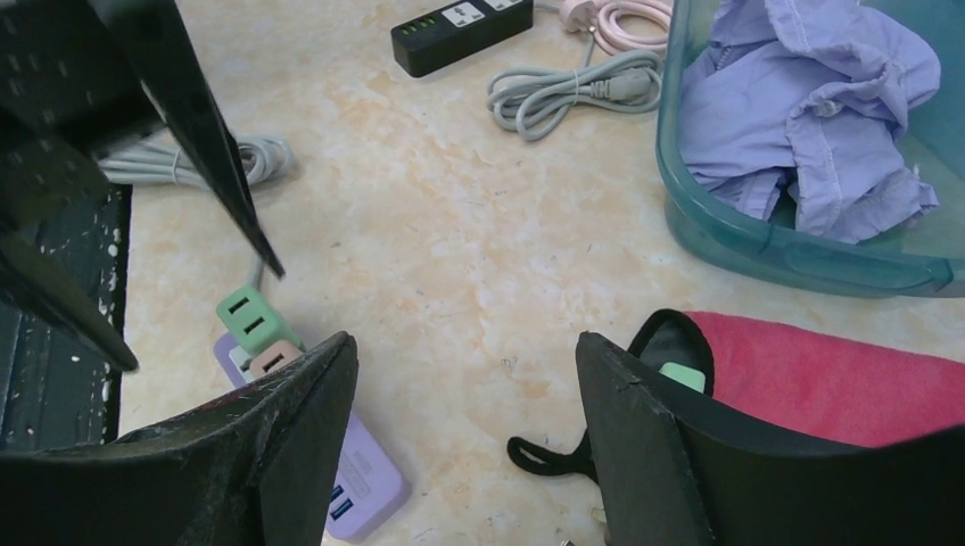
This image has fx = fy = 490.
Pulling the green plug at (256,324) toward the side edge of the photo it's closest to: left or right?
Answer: left
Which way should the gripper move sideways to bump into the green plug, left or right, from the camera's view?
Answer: left
